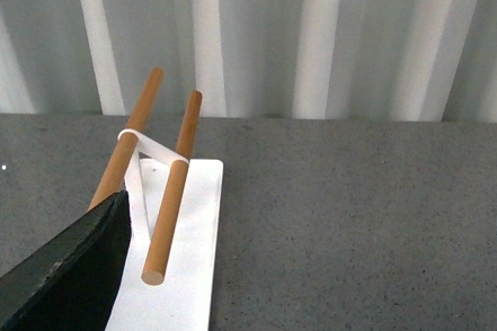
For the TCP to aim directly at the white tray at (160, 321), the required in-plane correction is 10 centimetres left and 28 centimetres down.
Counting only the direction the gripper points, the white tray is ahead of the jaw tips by 17 centimetres.
